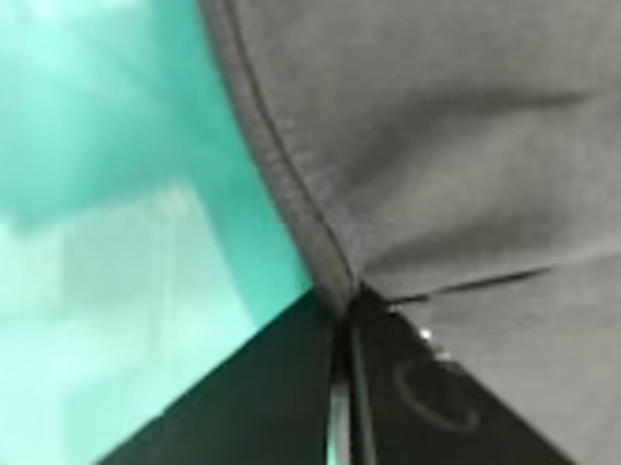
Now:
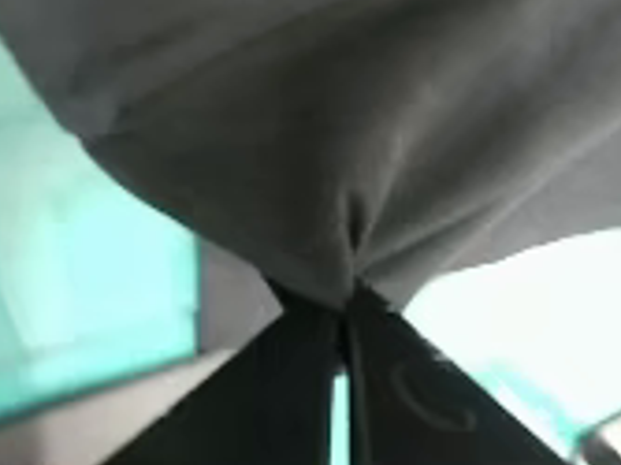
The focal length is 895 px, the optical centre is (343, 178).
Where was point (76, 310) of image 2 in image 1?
out of view
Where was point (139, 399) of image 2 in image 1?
out of view
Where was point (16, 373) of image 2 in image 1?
out of view
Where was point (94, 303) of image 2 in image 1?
out of view
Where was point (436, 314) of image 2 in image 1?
out of view
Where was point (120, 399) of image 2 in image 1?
out of view
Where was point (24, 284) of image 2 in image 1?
out of view
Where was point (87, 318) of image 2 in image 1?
out of view
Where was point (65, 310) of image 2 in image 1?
out of view
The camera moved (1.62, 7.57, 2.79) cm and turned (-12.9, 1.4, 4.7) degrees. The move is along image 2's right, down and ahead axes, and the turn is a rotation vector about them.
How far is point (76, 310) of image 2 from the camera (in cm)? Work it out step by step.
Same point in image 1: out of view, so can't triangulate
Estimated depth ≈ 26.4 cm
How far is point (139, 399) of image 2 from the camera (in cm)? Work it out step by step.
Same point in image 1: out of view, so can't triangulate
Estimated depth ≈ 29.1 cm
